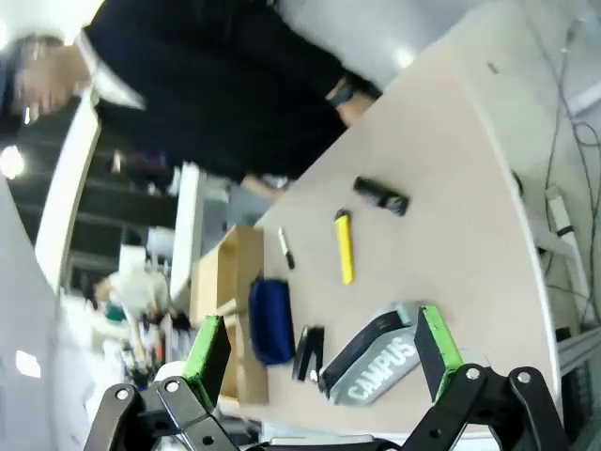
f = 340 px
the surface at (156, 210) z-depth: 269 inches.
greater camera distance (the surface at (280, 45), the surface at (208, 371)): The surface at (280, 45).
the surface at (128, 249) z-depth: 199 inches.
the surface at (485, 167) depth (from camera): 16 inches.
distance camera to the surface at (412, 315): 17 inches.
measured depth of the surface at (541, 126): 42 inches.
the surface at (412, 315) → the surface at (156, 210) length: 283 inches.
